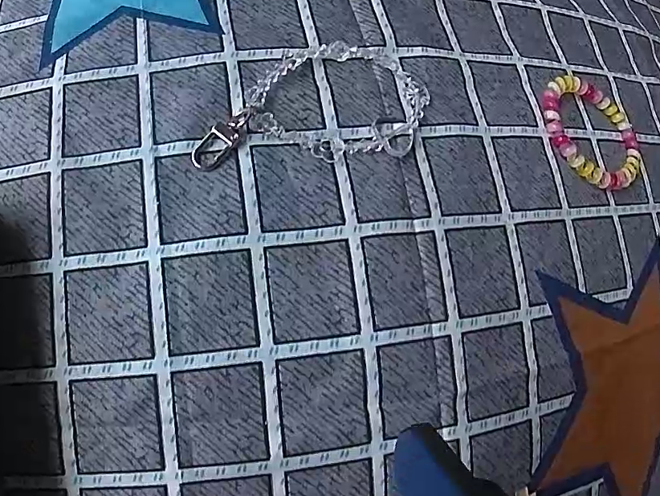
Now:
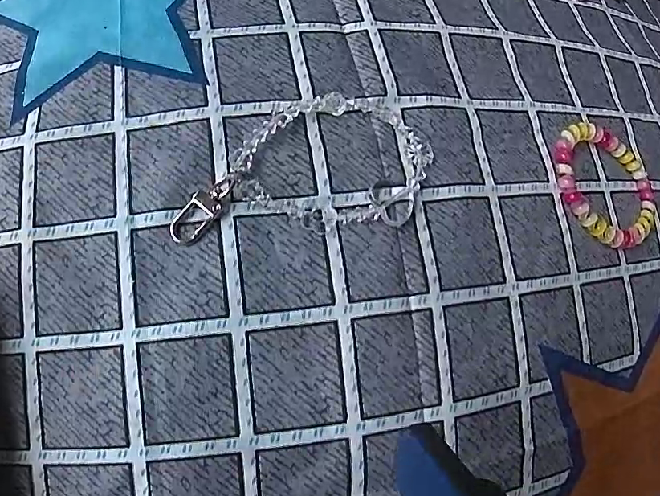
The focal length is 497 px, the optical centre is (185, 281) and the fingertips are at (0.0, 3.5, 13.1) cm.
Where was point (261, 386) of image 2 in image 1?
[279, 298]
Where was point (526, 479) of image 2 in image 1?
[532, 399]
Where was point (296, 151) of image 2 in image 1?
[305, 91]
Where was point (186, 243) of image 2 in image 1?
[206, 168]
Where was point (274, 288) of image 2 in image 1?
[288, 209]
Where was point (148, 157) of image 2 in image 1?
[170, 95]
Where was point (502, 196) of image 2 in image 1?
[494, 136]
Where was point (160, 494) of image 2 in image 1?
[184, 405]
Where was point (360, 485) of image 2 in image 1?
[375, 395]
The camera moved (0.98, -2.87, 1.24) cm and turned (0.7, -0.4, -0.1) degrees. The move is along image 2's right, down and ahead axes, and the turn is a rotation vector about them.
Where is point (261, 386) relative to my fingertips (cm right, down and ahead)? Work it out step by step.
Same point in image 1: (279, 298)
Lens distortion: small
Corrected for the turn = (279, 298) rotated by (-0.7, 0.4, 0.1) degrees = (283, 304)
Disparity in y = 304 - 386 = -82 px
Pixels from centre = 304 - 281 = 23 px
Depth = (focal length * move down - pixels from centre * move ahead) / disparity = (497 * (-2.87) - 23 * 1.24) / (-82) = (-1426.39 - 28.52) / (-82) = -1454.91 / (-82) = 17.7 cm
Right of the camera = (x - centre x) * depth / focal length = (261 - 185) * 17.7 / 497 = 2.7 cm
Down from the camera = (y - centre y) * depth / focal length = (386 - 281) * 17.7 / 497 = 3.7 cm
From the fingertips = (right, down, depth) - fingertips = (2.7, 3.7, 17.7) - (0.0, 3.5, 13.1) = (2.7, 0.2, 4.6) cm
Would the fingertips close on that exact spot? no
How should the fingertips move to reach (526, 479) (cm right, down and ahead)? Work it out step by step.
Same point in image 1: (532, 399)
Lens distortion: too large to triangulate
Depth: about 15.9 cm
Right of the camera: about 14.2 cm
Down from the camera: about 8.2 cm
From the fingertips = (right, down, depth) - fingertips = (14.2, 8.2, 15.9) - (0.0, 3.5, 13.1) = (14.2, 4.7, 2.8) cm
Would the fingertips close on that exact spot? no
